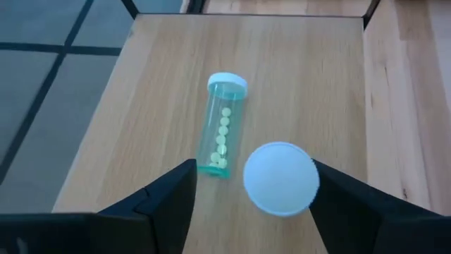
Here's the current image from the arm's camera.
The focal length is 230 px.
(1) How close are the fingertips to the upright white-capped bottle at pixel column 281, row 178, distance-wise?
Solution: 1.2 inches
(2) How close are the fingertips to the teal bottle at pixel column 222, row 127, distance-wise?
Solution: 1.8 inches
